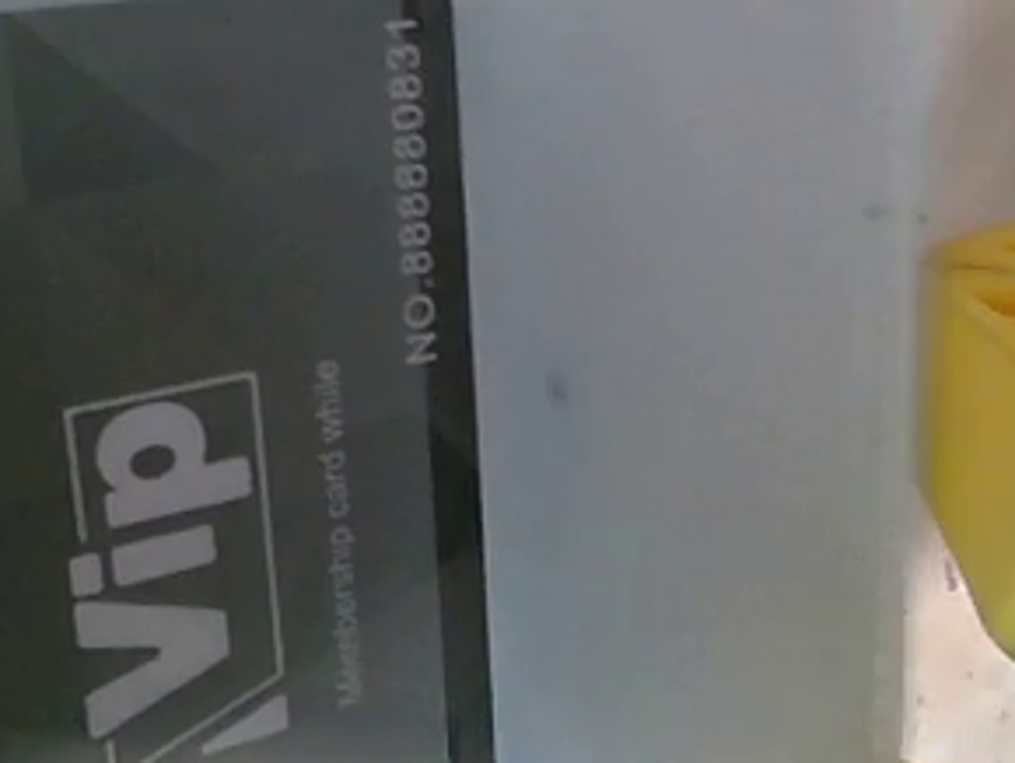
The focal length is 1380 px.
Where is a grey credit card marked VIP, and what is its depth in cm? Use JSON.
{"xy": [176, 516], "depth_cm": 10.3}
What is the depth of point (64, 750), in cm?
10.2
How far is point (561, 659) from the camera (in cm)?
10.6
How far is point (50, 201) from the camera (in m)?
0.10
